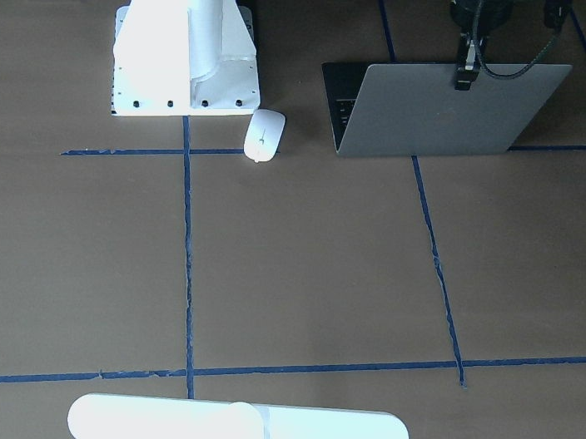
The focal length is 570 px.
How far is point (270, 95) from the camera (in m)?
1.054
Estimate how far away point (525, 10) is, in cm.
118.7
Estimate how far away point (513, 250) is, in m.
0.948
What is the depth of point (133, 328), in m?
0.859
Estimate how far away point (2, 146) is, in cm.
98.2
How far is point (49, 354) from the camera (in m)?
0.840
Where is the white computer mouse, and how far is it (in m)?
(264, 132), 0.992 m
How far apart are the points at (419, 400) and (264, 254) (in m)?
0.323
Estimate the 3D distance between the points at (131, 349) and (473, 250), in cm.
57.4
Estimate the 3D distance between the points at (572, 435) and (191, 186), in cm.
68.9
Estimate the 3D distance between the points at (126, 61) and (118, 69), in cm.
2.1
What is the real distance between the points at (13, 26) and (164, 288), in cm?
63.4
